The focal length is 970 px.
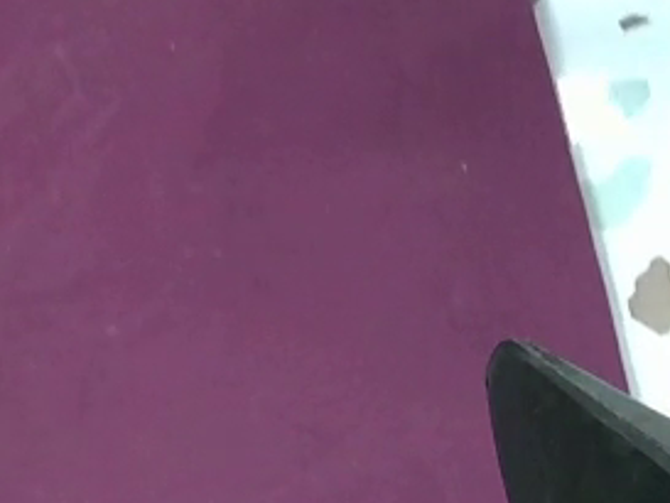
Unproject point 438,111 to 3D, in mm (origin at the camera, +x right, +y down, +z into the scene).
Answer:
(23, -33, 228)

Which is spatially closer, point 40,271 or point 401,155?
point 401,155

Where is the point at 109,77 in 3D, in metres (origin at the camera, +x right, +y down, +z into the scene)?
(-0.058, -0.045, 0.243)

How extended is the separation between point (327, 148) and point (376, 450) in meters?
0.092

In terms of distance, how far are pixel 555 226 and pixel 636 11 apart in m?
0.053

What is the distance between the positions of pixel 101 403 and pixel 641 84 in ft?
0.591

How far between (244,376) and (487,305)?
0.074m

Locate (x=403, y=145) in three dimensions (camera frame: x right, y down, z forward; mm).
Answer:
(16, -25, 234)

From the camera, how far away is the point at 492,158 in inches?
9.08

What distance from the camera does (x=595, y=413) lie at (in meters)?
0.114

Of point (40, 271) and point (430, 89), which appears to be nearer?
point (430, 89)

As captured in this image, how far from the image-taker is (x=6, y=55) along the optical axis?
247mm

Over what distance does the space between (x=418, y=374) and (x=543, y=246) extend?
51 mm

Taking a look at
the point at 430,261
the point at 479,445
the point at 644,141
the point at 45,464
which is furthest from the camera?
the point at 45,464

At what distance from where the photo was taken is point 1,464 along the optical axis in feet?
1.051

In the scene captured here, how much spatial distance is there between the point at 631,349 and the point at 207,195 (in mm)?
113

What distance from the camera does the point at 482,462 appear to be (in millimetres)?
272

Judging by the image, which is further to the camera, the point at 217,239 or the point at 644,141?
the point at 217,239

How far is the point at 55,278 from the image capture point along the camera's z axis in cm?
27.8

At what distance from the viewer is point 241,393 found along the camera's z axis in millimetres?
281

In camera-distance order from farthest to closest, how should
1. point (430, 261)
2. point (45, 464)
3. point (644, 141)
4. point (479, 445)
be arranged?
point (45, 464)
point (479, 445)
point (430, 261)
point (644, 141)

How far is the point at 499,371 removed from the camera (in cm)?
15.0

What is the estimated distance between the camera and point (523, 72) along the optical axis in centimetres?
22.0
